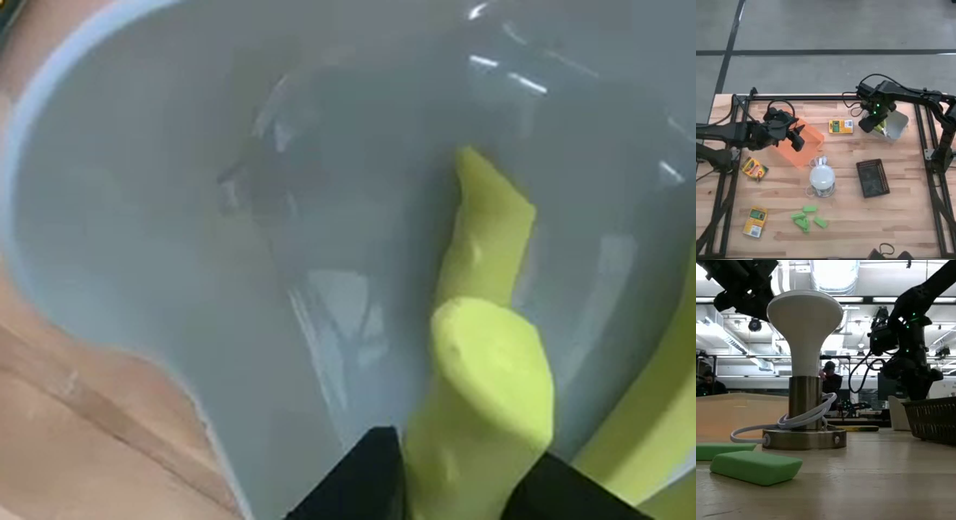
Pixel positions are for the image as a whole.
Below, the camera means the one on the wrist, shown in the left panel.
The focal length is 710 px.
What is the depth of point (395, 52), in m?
0.135
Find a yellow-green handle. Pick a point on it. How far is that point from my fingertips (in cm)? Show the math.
Where the fingertips would meet: at (454, 463), depth ≈ 10.9 cm
Yellow-green handle: at (471, 449), depth ≈ 8.1 cm
Ahead = object depth − fingertip depth = 8.1 − 10.9 = -2.8 cm
Right of the fingertips ≈ -0.1 cm
Down from the fingertips ≈ -0.6 cm
Distance = √(ahead² + right² + down²) = √((-2.8)² + (-0.1)² + (-0.6)²) = 2.9 cm
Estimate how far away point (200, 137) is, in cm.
14.1
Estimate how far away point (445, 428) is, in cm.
8.2
